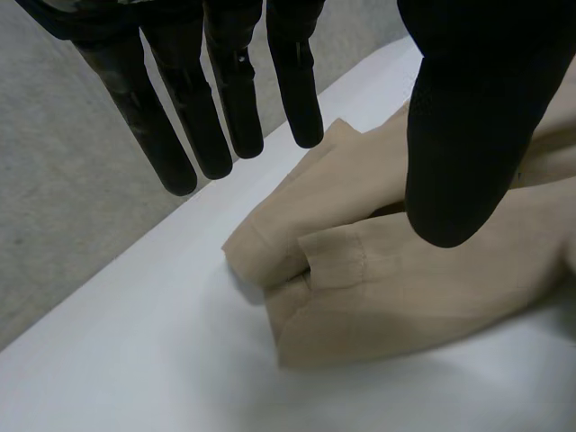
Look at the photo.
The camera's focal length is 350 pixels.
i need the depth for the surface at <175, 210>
Approx. 59.5 cm.
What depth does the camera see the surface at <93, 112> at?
Approx. 51.5 cm.
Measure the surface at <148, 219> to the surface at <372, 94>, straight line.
Approx. 41.1 cm.
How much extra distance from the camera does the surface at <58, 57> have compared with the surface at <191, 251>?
Approx. 7.9 cm.
